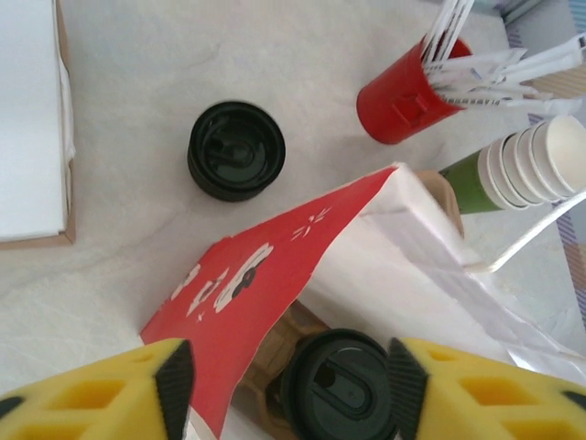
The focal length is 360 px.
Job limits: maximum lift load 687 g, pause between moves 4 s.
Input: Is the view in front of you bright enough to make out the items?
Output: Yes, the scene is brightly lit and the main items are easy to make out.
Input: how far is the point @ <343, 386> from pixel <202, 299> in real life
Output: About 11.8 centimetres
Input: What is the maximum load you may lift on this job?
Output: 687 g
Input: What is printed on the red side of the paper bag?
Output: White markings with some black
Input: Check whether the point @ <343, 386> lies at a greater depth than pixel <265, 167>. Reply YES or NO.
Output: NO
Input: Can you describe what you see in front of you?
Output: I'm looking down at a pale tabletop with an open red and white paper bag that has a dark-lidded cup inside it. Nearby are a loose dark lid, a red container of paper-wrapped sticks, a stack of paper cups and part of a white box. My yellow and black gripper fingers are at the bottom of the view.
